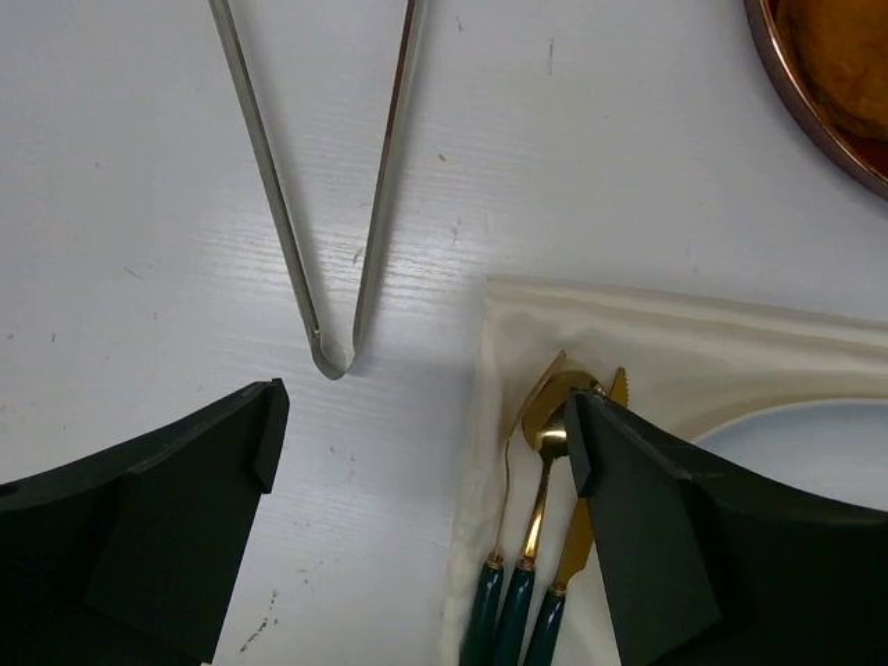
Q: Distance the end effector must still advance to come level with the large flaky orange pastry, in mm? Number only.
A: 150
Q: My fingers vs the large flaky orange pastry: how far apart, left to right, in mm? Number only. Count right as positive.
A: 163
